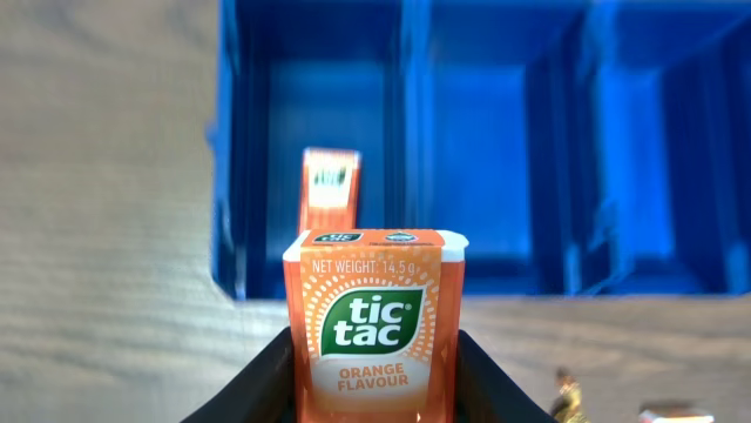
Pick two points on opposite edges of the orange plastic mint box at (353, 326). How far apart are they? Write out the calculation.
Actual span ≈ 3.3 cm
Edges: (291, 326), (458, 326)
Apparent span = 458 - 291 = 167 px
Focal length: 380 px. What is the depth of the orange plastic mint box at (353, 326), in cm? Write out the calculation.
Depth = focal length × actual span / apparent span = 380 × 3.3 / 167 = 7.5 cm
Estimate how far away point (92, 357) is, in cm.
24.4
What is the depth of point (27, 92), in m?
0.259
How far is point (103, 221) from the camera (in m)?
0.253
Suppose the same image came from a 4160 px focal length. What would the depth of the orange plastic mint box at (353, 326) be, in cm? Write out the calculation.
Depth = focal length × actual span / apparent span = 4160 × 3.3 / 167 = 82.2 cm
